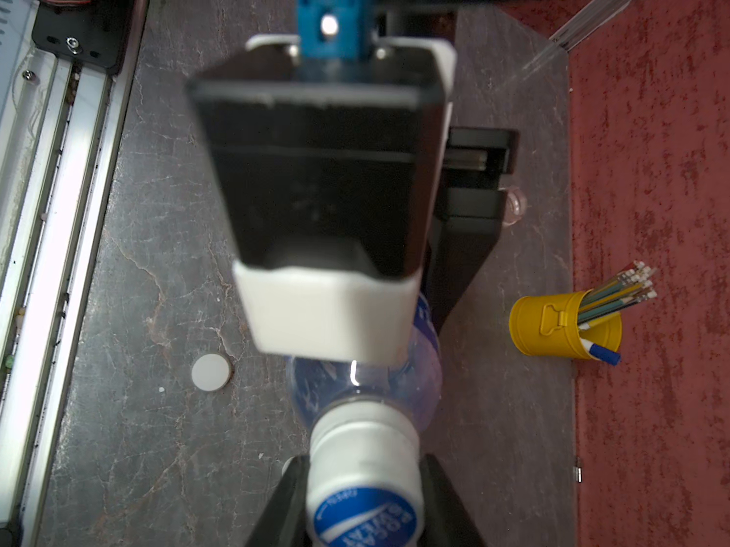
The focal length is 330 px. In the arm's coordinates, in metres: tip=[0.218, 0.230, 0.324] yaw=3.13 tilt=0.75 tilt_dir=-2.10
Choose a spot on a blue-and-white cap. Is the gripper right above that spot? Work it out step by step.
Blue-and-white cap: pixel (365, 519)
Spot straight below the gripper: (365, 476)
Gap right in the picture: about -0.010 m
Gap up in the picture: about -0.001 m
Picture right, in the arm's axes = (cos(yaw), sin(yaw)) = (cos(3.13), sin(3.13)) = (-1.000, 0.012)
Picture up, in the arm's axes = (-sin(yaw), cos(yaw)) = (-0.012, -1.000)
Move = gap right * picture right + gap up * picture up = -0.010 * (-1.000, 0.012) + (-0.001) * (-0.012, -1.000) = (0.010, 0.001) m
Goal = tip + move = (0.218, 0.230) + (0.010, 0.001) = (0.228, 0.231) m
Length of the move = sqrt(0.010^2 + 0.001^2) = 0.010 m
Lined up (within 0.02 m)? 0.010 < 0.02, so yes
